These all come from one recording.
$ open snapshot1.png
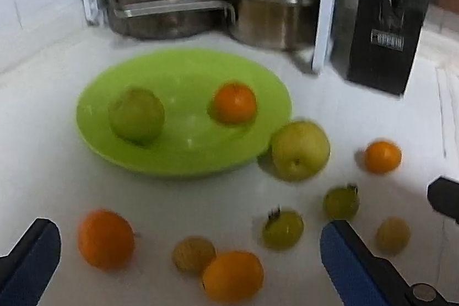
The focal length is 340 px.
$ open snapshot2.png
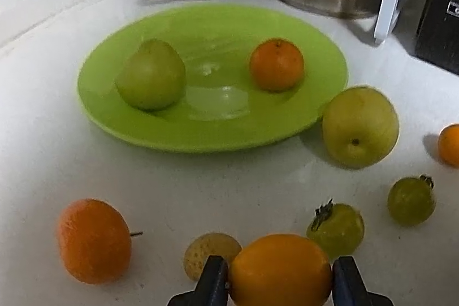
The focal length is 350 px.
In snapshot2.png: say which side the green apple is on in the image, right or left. right
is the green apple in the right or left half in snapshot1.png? left
